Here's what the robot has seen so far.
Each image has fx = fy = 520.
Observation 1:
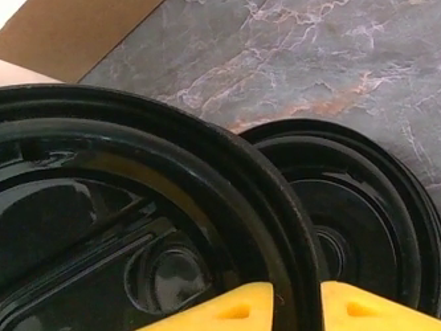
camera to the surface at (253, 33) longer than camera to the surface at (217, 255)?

Yes.

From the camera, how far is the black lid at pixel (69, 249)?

10.9cm.

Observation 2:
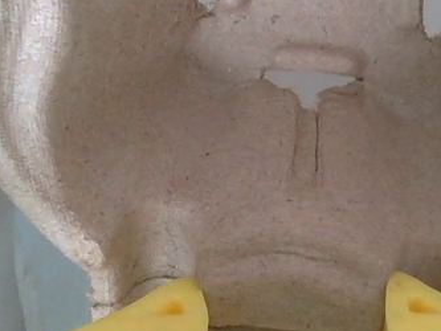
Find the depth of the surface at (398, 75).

It's about 11.0cm away.

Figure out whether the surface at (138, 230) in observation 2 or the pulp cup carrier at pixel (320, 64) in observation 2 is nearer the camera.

The surface at (138, 230) in observation 2, it seems.

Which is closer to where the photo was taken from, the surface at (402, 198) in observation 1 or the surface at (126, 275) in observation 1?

the surface at (126, 275) in observation 1

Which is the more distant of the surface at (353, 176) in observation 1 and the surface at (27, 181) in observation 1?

That's the surface at (353, 176) in observation 1.

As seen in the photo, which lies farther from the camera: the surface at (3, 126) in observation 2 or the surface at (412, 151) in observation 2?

The farther one is the surface at (412, 151) in observation 2.

